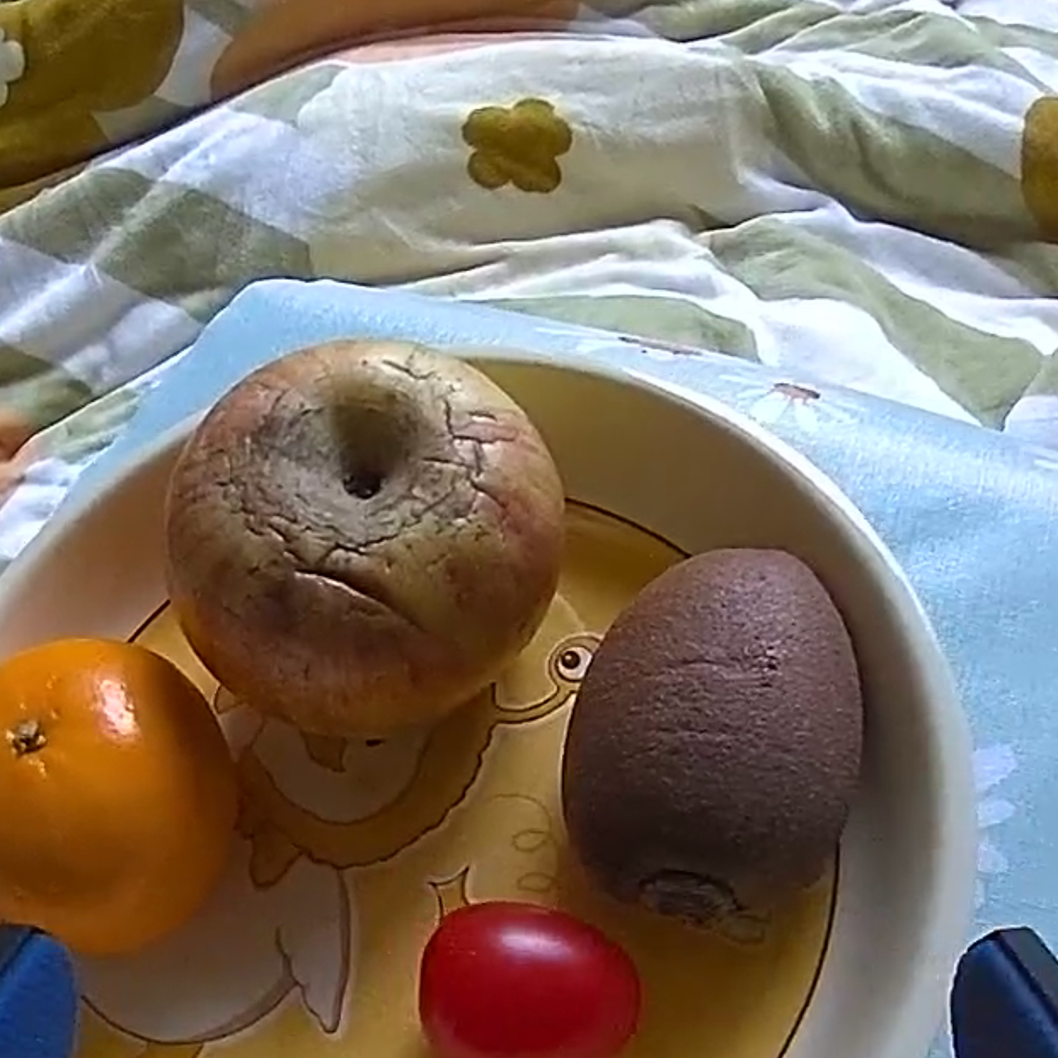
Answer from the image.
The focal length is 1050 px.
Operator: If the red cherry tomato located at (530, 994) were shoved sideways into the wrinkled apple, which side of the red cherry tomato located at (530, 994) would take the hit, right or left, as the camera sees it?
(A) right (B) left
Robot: B
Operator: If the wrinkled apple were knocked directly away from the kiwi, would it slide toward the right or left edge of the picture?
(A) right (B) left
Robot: B
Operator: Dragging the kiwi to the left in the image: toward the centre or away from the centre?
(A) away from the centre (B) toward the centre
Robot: B
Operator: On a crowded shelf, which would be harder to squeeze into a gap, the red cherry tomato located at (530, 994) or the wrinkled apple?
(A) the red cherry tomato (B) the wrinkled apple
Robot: B
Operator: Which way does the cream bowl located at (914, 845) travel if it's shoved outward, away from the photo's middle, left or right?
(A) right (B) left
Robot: A
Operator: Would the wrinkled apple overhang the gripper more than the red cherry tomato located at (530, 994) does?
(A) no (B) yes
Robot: B
